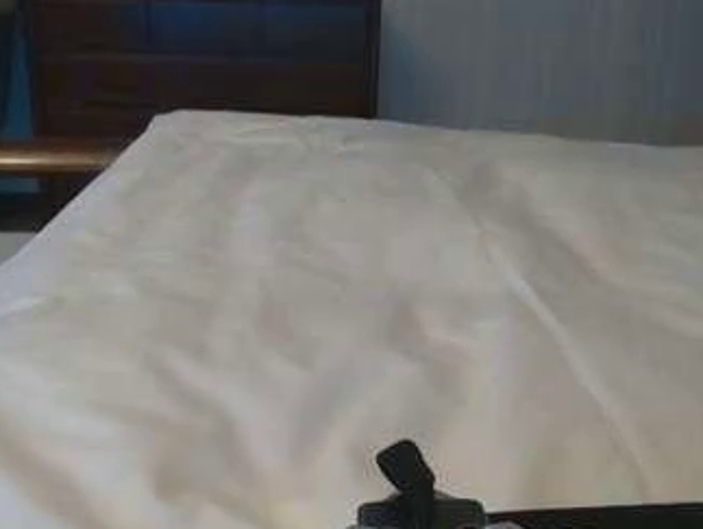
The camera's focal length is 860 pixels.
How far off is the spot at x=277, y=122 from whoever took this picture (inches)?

54.6

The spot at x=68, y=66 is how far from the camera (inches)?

111.6

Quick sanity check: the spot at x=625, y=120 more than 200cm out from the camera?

Yes

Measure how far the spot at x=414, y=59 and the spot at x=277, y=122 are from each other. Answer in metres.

2.141

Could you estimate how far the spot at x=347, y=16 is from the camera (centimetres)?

287.6

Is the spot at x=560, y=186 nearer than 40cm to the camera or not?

No

